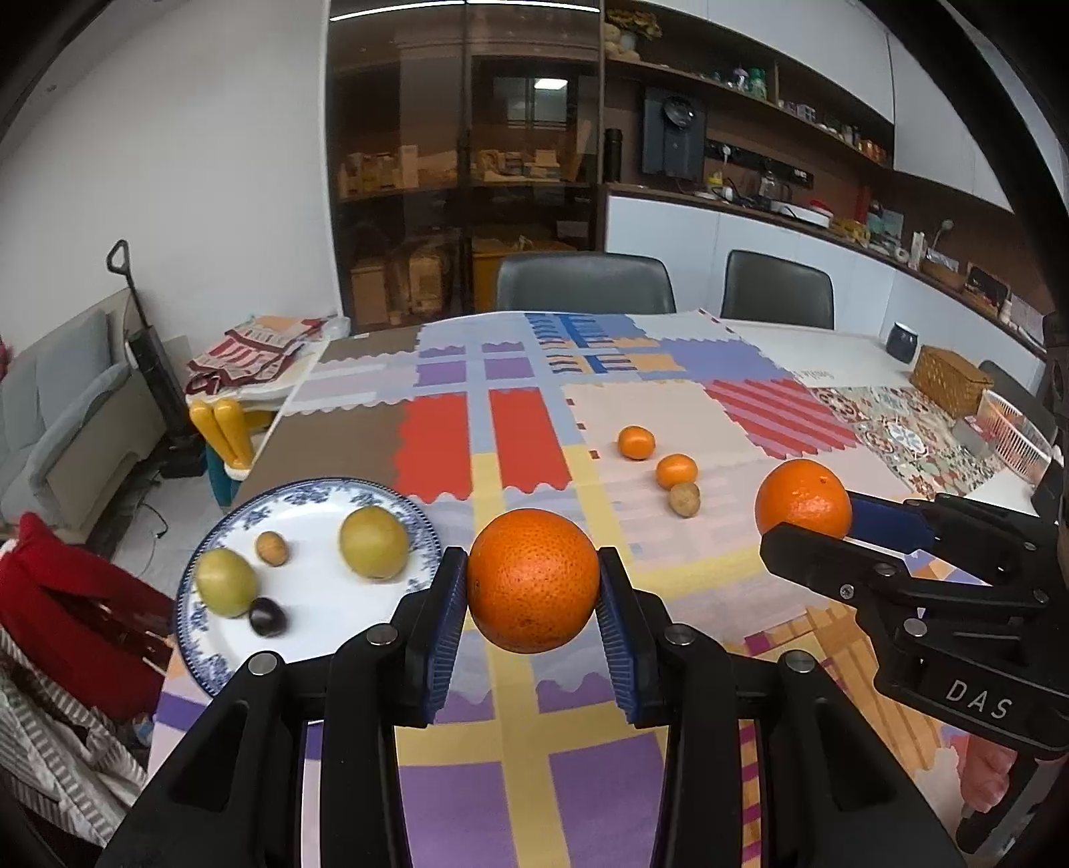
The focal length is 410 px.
Width of the large orange near (532, 565) please. Measure in centimeters. Leave out the unit. 3.4
Which would the camera see as farther away: the blue-rimmed plate near (332, 604) or the large orange near (532, 565)? blue-rimmed plate
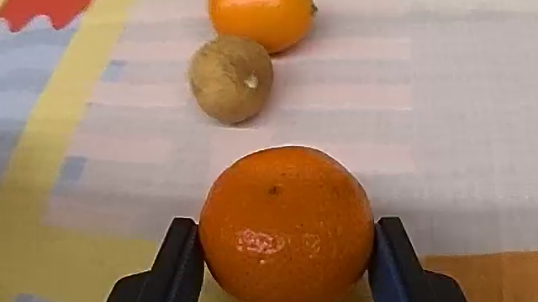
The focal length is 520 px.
Width of the small tan fruit near (233, 70) please. Measure in centimeters. Leave out the unit. 2.6
Which would the camera see as farther away: the small tan fruit near (233, 70) or the orange near (284, 221)? small tan fruit
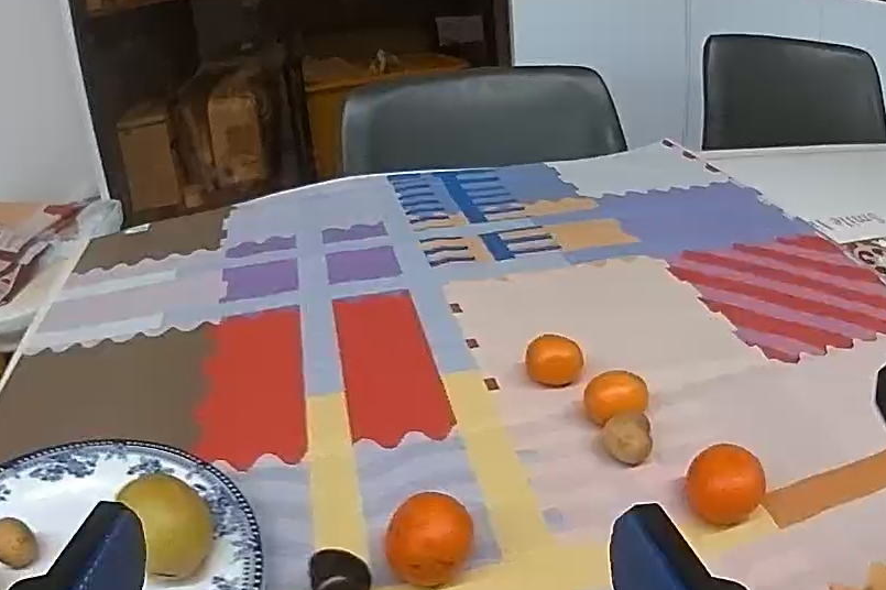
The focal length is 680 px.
Width of the orange near (430, 527) please. Measure in centimeters. Leave out the unit. 3.6
